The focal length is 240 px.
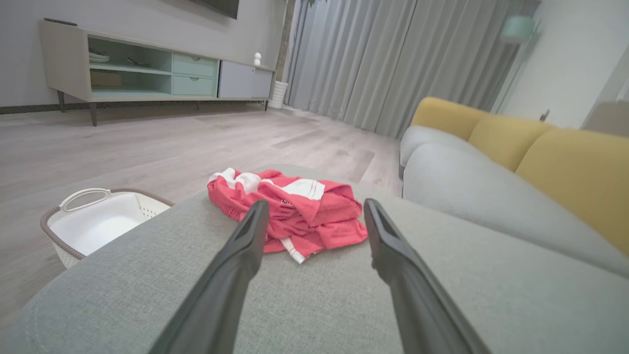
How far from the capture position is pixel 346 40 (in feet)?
11.111

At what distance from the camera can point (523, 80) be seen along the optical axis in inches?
96.44

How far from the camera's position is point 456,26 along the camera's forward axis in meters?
2.939

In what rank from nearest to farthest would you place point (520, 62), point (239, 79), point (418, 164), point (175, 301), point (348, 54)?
1. point (175, 301)
2. point (418, 164)
3. point (239, 79)
4. point (520, 62)
5. point (348, 54)

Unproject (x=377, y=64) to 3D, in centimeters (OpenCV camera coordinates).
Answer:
(88.8, -174.3, 335.2)

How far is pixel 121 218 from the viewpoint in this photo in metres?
0.633

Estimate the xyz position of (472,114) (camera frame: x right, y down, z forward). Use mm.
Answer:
(1626, -749, 2416)

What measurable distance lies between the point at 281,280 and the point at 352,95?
146.06 inches

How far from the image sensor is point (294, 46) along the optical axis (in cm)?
360.7

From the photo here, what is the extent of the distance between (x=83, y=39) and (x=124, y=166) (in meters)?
0.715

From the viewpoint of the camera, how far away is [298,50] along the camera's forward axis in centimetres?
361.9

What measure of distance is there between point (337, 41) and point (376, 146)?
1.838 m

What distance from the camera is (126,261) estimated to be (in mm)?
224

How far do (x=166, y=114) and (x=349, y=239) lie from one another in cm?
207.5

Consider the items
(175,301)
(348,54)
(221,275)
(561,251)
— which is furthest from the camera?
(348,54)

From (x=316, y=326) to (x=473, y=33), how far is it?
3.940 m

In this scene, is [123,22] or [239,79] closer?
[123,22]

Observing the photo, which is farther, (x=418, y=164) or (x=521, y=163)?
(x=521, y=163)

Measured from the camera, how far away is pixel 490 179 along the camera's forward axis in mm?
887

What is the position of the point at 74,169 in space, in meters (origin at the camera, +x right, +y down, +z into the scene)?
(-0.971, -0.076, 0.937)

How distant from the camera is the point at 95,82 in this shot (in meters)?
1.365

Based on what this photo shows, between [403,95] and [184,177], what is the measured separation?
3.205m

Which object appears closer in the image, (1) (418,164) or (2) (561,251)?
(2) (561,251)
